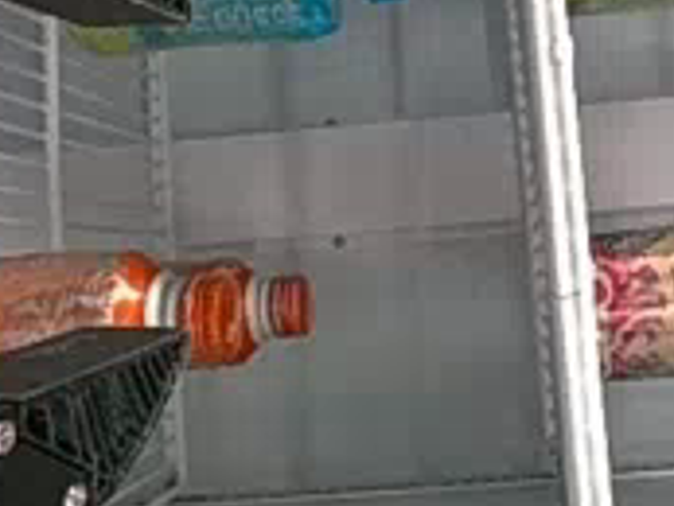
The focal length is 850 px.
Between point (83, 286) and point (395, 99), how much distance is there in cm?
35.0

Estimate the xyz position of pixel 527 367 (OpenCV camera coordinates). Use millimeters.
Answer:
(146, 88, 643)

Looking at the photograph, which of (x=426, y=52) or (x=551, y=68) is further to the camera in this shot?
(x=426, y=52)

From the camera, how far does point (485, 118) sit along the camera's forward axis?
2.083 feet

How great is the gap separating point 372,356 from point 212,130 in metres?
0.220

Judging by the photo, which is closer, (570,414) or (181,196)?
(570,414)

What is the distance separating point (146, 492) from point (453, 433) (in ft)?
0.736

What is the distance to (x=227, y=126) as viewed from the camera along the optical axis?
0.691 meters

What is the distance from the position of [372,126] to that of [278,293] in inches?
7.70

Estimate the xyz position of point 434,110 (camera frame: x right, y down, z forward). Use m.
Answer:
(0.078, -0.113, 0.661)

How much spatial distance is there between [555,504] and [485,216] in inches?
8.35

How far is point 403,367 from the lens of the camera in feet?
2.169

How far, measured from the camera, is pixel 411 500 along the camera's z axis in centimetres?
60.4

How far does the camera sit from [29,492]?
13.6 cm

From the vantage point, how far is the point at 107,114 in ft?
2.221

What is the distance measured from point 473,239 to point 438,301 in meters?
0.055

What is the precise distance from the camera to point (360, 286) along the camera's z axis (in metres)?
0.665

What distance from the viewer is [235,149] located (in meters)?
0.677

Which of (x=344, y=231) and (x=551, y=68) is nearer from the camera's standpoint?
(x=551, y=68)

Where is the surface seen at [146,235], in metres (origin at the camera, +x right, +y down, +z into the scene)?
(-0.142, -0.015, 0.674)

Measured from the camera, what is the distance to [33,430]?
136 millimetres
